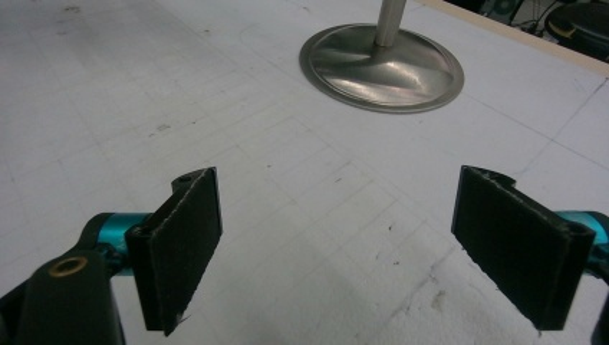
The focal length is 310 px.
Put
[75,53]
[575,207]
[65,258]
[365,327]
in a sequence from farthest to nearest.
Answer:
[75,53]
[575,207]
[365,327]
[65,258]

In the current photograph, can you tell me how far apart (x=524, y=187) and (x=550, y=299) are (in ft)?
0.508

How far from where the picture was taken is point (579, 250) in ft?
0.202

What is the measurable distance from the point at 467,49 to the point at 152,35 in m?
0.310

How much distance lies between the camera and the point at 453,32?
331mm

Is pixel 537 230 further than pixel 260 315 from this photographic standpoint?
No

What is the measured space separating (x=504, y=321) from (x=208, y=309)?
0.135 m

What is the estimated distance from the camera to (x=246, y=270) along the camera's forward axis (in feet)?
0.502

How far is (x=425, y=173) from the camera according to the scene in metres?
0.199

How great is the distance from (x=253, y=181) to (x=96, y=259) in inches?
5.11

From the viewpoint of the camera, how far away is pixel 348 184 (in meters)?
0.191

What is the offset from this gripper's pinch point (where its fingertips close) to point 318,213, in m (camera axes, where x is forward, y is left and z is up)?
(0.064, 0.001, -0.017)

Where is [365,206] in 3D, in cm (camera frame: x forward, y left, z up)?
(18.1, -3.6, -2.0)

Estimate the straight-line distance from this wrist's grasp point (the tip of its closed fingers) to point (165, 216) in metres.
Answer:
0.058

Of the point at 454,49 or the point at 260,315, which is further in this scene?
the point at 454,49

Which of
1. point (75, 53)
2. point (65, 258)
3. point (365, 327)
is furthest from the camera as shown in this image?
point (75, 53)

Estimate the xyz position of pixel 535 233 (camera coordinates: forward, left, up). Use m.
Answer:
(0.069, -0.052, -0.014)

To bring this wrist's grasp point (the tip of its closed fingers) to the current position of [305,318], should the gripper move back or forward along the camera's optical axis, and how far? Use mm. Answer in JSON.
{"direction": "forward", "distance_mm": 27}

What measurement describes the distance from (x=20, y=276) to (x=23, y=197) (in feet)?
0.180

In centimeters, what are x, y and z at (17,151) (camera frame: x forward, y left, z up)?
(19.8, 18.3, 1.3)

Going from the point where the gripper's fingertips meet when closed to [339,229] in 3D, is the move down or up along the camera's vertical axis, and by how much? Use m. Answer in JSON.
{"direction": "down", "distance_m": 0.025}

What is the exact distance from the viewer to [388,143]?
0.710 feet

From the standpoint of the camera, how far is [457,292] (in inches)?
5.91

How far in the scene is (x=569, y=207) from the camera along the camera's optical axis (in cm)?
18.6

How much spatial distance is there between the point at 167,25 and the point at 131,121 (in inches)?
5.95

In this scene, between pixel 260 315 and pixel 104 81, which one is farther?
pixel 104 81

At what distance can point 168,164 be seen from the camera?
0.642ft
